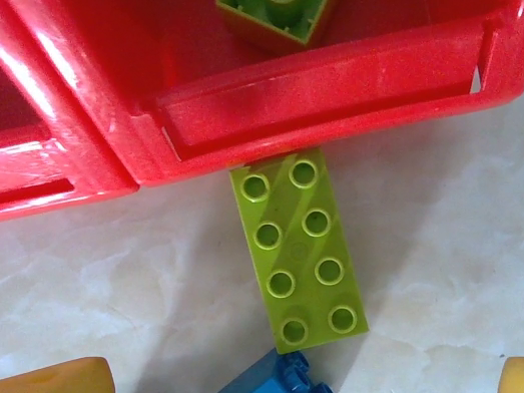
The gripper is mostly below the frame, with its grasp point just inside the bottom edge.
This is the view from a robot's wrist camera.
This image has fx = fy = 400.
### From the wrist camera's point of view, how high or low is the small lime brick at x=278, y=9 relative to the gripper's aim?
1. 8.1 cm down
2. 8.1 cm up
2.

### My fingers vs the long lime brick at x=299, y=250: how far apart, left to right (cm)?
0.2 cm to the left

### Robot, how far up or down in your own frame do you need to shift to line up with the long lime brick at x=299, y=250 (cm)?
1.0 cm up

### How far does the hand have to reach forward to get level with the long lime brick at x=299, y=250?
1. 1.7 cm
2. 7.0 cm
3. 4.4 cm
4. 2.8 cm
3.

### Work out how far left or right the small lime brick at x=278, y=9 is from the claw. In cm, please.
0.9 cm to the left

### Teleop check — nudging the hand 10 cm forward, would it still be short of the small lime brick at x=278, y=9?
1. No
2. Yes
1.

